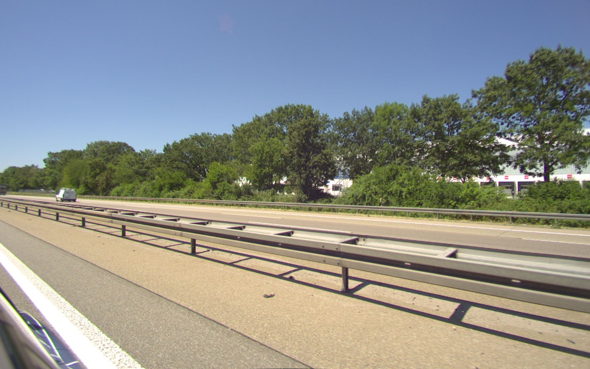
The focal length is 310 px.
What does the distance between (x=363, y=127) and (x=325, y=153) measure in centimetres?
1221

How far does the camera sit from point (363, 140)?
3951 cm

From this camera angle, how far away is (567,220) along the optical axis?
57.6 ft

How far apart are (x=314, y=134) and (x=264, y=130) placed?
2028cm

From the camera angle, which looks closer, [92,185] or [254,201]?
[254,201]

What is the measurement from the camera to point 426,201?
23651mm

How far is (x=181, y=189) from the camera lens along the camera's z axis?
164ft

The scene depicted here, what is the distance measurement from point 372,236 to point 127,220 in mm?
7735

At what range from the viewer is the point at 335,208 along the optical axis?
2546 cm

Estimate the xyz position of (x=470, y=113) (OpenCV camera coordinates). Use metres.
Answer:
(19.98, -7.58, 34.01)

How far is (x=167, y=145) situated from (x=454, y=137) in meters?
55.5

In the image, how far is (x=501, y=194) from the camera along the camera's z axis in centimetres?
2204

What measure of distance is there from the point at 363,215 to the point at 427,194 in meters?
5.47

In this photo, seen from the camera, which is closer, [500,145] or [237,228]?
[237,228]

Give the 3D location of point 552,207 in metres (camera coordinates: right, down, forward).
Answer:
(15.89, 1.44, 18.63)

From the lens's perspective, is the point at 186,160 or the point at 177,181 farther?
the point at 186,160

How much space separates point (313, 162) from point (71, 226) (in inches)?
795

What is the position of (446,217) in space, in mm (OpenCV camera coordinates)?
(10963, 2319, 21463)

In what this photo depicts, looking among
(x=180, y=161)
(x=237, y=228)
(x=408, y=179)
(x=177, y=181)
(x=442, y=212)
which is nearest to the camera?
(x=237, y=228)

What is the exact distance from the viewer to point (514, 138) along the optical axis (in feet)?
104

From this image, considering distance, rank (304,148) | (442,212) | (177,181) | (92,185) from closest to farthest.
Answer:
(442,212) < (304,148) < (177,181) < (92,185)

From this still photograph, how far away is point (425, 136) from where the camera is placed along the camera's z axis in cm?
3837

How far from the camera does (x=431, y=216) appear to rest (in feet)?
73.4
